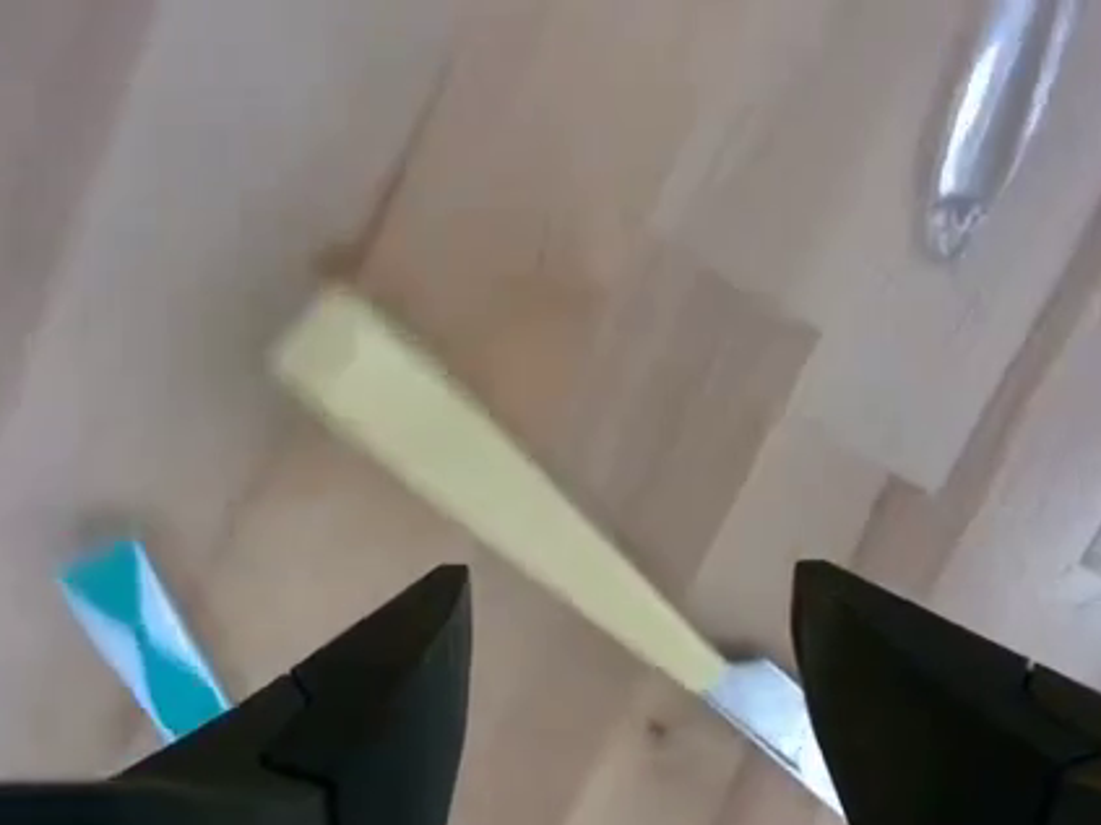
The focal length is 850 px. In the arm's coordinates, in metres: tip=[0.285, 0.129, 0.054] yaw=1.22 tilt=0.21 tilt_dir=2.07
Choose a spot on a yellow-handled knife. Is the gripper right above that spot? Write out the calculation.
Yellow-handled knife: at (498, 495)
Where the gripper would land: (579, 492)
Offset right in the image ~ -0.017 m
Offset up in the image ~ 0.000 m
Image right, in the arm's axes = (cos(yaw), sin(yaw)) = (cos(1.22), sin(1.22)) = (0.344, 0.939)
Image up, in the arm's axes = (-sin(yaw), cos(yaw)) = (-0.939, 0.344)
Move = offset right * image right + offset up * image up = -0.017 * (0.344, 0.939) + 0.000 * (-0.939, 0.344) = (-0.006, -0.016) m
Goal = tip + move = (0.285, 0.129) + (-0.006, -0.016) = (0.279, 0.113) m
Distance to move = sqrt((-0.006)**2 + (-0.016)**2) = 0.017 m
Lined up (within 0.02 m)? 0.017 < 0.02, so yes
